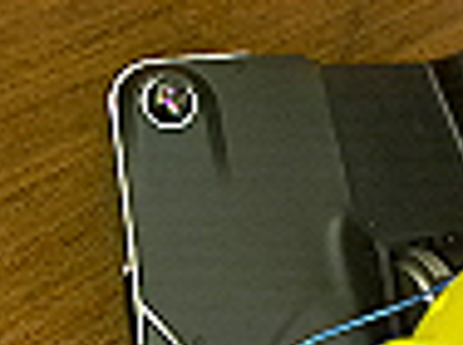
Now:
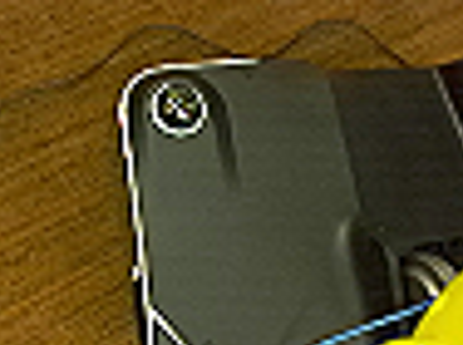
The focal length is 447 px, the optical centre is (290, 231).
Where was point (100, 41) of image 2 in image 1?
out of view
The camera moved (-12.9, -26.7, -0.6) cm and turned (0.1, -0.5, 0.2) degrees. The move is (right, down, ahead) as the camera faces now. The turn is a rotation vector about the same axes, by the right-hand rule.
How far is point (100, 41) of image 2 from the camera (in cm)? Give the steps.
In image 1: out of view, so can't triangulate
Depth ≈ 71.6 cm
